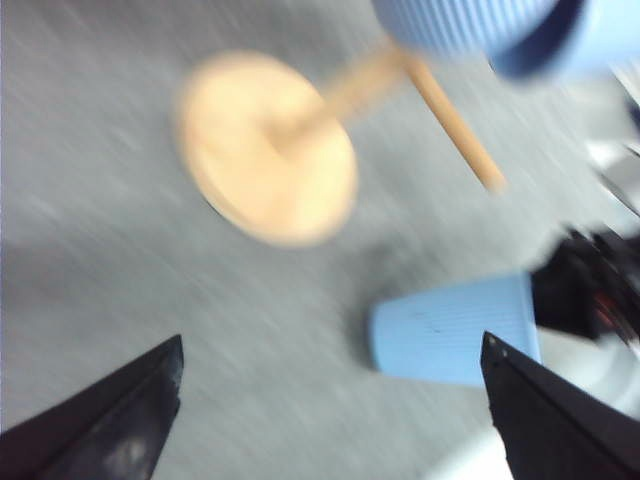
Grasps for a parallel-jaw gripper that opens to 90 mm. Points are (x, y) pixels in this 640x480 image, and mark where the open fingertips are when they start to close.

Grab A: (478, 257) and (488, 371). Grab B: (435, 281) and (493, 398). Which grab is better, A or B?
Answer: A

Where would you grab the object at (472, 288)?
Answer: [[454, 265], [510, 375]]

